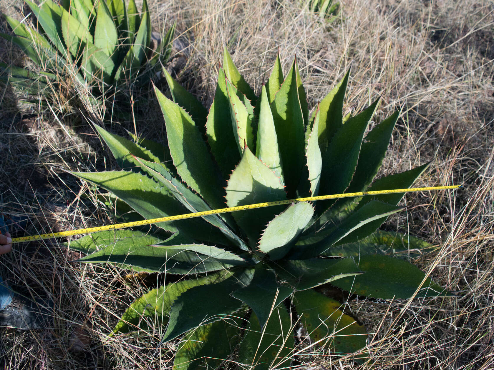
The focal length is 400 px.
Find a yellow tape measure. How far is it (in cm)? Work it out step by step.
Position in the image: (227, 208)
Edge pixels: (13, 242), (459, 184)
Size in pixels = sqrt((459 - 13)^2 + (242 - 184)^2) = 450 px
Physical size: about 121.6 cm
Distance = focal length * physical size / size in pixels = 400 * 121.6 / 450 = 108.1 cm
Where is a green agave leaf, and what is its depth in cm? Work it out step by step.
Position in the image: (155, 257)
Edge pixels: (80, 258), (232, 266)
Size in pixels = sqrt((232 - 80)^2 + (266 - 258)^2) = 152 px
Physical size: about 43.0 cm
Distance = focal length * physical size / size in pixels = 400 * 43.0 / 152 = 113.2 cm
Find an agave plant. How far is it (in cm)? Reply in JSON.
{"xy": [319, 3], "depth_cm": 232.1}
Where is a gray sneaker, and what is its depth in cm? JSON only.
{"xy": [23, 314], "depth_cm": 123.4}
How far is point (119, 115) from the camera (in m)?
1.771
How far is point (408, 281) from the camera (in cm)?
106.0
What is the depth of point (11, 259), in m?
1.301
